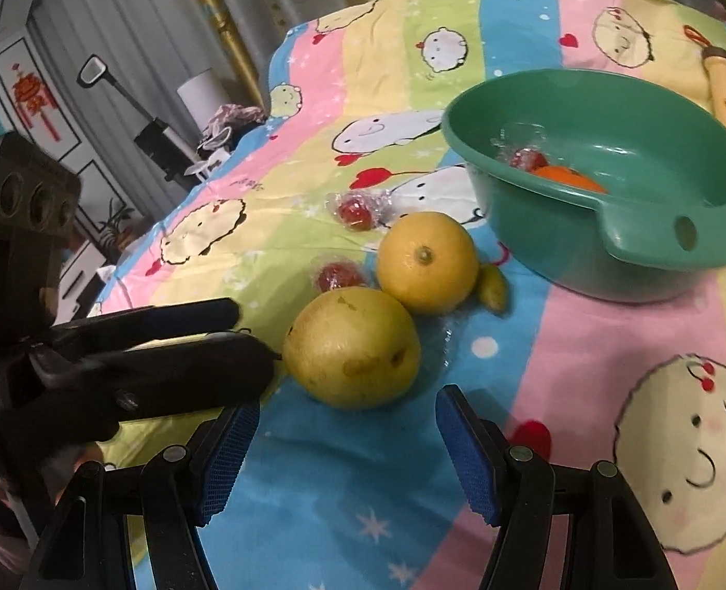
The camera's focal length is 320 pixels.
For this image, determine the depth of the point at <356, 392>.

About 11.8cm

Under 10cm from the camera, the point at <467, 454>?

Yes

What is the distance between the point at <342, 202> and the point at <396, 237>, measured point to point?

About 10.1cm

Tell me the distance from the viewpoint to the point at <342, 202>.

About 23.5cm

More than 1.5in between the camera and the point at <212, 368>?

Yes

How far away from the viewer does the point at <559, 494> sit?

About 5.9cm

